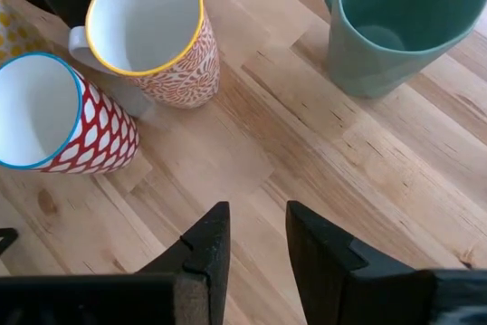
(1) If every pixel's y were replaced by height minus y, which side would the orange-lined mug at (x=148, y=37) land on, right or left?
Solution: Left
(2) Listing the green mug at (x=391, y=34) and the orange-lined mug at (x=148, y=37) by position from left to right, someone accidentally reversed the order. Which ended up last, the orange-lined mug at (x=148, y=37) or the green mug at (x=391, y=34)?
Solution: The orange-lined mug
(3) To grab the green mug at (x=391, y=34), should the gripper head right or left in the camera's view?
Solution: Right
